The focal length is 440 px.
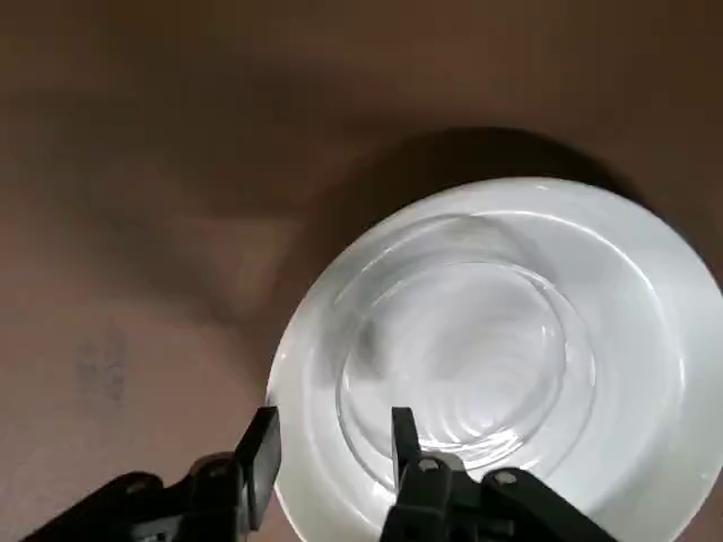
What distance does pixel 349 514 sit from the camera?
17.9 cm

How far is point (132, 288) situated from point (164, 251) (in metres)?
0.019

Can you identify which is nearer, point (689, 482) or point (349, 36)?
point (349, 36)

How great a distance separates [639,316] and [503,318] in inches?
2.20

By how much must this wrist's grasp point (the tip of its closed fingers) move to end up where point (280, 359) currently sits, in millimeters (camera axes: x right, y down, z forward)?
(-21, -23, 2)

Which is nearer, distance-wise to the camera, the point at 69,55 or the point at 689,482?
the point at 69,55

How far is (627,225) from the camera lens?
15.8 cm

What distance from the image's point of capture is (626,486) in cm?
18.6

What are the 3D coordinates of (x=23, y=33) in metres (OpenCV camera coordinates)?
(-0.112, -0.079, 0.144)

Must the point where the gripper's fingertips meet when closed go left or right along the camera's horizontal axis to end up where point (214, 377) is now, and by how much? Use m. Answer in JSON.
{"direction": "left", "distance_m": 0.050}

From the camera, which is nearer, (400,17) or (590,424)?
(400,17)

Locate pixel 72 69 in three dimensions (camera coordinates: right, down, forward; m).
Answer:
(-0.099, -0.069, 0.147)

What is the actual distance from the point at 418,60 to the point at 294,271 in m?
0.089

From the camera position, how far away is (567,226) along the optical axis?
0.162 metres

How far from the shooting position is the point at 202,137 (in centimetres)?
15.5

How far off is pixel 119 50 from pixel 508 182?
5.51 inches

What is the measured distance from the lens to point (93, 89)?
14.9 cm

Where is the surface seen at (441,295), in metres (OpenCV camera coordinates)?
(0.030, 0.009, 0.167)

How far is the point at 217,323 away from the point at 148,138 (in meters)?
0.071

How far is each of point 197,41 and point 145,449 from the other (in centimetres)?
15.7

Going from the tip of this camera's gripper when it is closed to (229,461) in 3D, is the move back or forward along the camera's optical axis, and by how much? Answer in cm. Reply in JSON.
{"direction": "back", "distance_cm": 4.4}

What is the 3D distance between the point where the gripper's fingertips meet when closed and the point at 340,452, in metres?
0.027

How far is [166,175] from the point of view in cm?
15.6

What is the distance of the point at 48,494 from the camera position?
17.7 centimetres

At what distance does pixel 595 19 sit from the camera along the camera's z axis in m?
0.156
